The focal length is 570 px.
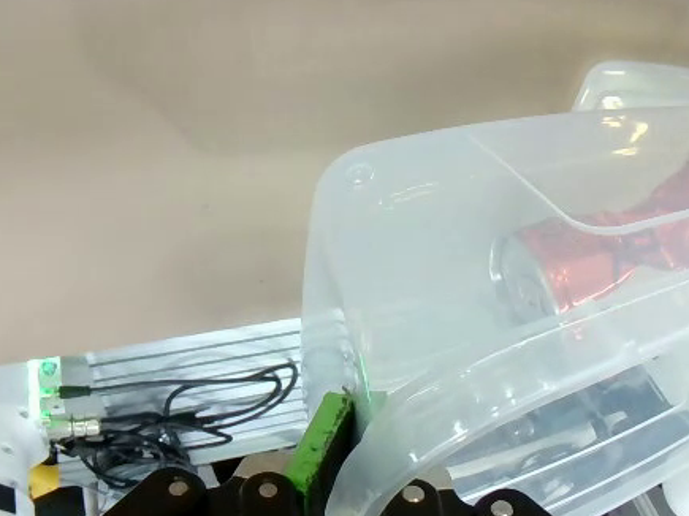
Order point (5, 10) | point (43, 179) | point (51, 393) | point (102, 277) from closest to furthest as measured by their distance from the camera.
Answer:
1. point (5, 10)
2. point (43, 179)
3. point (102, 277)
4. point (51, 393)

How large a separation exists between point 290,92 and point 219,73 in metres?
0.04

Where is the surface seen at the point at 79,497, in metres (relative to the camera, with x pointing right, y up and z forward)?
(-0.380, -0.343, 0.715)

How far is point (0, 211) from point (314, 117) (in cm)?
17.6

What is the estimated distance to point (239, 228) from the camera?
33.7 cm

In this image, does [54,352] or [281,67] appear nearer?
[281,67]

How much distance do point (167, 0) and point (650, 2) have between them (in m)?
0.29

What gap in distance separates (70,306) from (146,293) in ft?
0.16

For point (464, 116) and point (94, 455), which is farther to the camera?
point (94, 455)

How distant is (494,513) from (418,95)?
0.25 m

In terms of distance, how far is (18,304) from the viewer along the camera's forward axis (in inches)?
12.39

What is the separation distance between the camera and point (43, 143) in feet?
0.83

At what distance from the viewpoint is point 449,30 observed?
286 mm

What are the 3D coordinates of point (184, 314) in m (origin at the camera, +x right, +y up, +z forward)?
(-0.107, -0.037, 0.372)

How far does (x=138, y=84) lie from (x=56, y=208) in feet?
0.28

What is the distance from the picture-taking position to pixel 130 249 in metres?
0.32

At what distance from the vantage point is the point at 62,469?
0.68 m

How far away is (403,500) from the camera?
103mm

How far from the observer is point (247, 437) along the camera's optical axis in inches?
30.96

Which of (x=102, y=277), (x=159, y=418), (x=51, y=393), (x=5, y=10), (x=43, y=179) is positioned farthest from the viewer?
(x=159, y=418)

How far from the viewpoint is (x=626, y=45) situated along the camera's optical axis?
0.33m

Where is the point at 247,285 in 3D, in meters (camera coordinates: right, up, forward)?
(-0.063, -0.018, 0.373)

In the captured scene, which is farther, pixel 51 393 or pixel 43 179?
pixel 51 393
